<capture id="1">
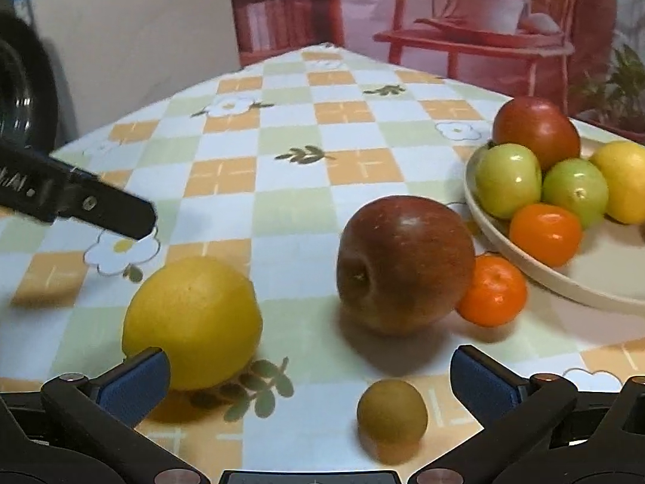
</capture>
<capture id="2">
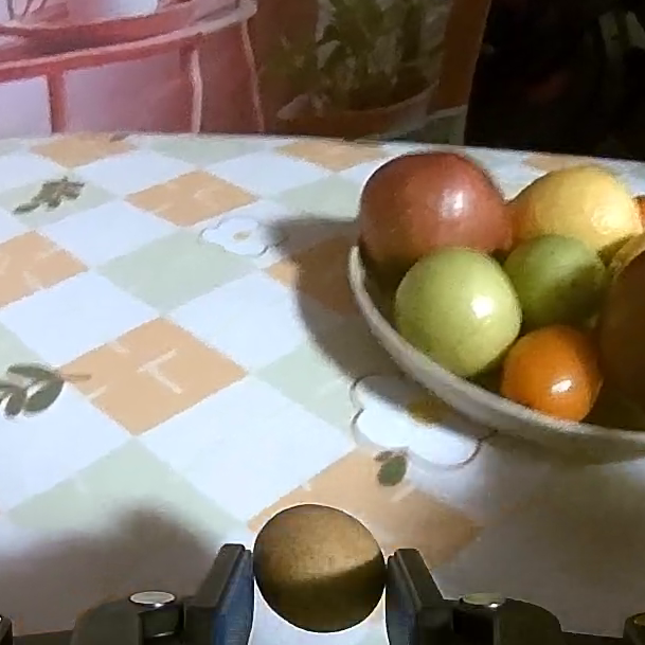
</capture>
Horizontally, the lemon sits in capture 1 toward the left.
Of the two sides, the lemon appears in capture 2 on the right.
